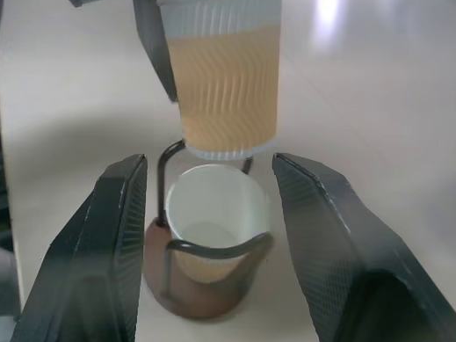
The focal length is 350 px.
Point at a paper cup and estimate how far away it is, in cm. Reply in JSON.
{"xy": [221, 32], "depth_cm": 17.0}
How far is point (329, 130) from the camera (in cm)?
41.5
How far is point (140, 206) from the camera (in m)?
0.086
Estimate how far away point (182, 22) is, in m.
0.171
